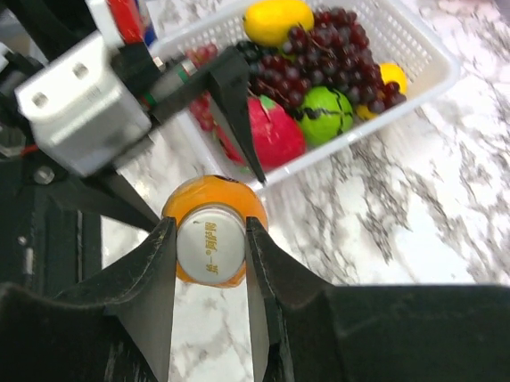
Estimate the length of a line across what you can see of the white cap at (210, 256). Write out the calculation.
Physical span ≈ 3.3 cm
Edges: (210, 207), (210, 283)
Span in pixels = 283 - 207 = 76 px
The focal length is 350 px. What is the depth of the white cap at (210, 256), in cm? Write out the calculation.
Distance from the camera = focal length * physical span / span in pixels = 350 * 3.3 / 76 = 15.2 cm
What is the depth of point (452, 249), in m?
0.45
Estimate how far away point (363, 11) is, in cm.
52.6
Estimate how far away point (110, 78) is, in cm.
13.4
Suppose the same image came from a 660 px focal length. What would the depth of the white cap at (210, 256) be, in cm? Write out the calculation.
Distance from the camera = focal length * physical span / span in pixels = 660 * 3.3 / 76 = 28.7 cm
